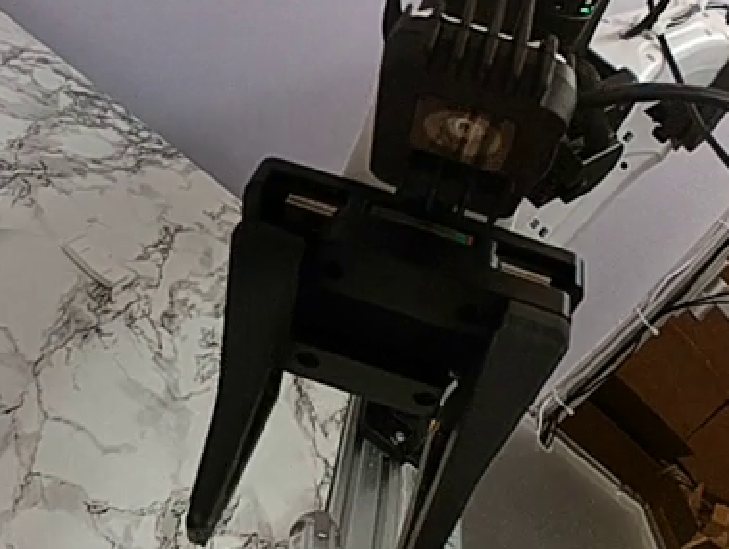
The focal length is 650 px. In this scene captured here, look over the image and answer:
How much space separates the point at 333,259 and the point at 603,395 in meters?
2.12

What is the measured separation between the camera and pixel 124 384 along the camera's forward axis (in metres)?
0.38

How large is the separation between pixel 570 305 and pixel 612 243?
640mm

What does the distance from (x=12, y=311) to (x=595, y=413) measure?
2064 millimetres

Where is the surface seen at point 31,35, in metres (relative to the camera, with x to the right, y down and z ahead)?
(-0.430, -0.314, 0.732)

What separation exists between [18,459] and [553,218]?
395mm

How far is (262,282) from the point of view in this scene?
16.2cm

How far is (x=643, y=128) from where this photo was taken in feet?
1.51

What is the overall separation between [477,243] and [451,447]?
2.34 inches

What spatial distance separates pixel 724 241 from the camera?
0.74 metres

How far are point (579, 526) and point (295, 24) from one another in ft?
2.17

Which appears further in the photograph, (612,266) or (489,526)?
(612,266)

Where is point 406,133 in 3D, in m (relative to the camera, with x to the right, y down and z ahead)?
(0.009, -0.030, 0.136)

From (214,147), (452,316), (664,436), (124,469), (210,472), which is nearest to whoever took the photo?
(210,472)

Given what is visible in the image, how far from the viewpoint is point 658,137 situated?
46.5 cm

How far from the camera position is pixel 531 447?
0.76 meters

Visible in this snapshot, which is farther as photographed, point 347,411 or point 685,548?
point 685,548

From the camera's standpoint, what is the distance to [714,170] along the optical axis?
0.73 metres

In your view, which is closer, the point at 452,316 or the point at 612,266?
the point at 452,316

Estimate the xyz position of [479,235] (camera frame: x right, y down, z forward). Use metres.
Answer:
(0.033, -0.011, 0.186)

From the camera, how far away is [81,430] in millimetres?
324

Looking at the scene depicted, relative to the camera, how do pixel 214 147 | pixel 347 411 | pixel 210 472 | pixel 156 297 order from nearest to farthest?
pixel 210 472, pixel 156 297, pixel 347 411, pixel 214 147

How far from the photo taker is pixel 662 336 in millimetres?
2078
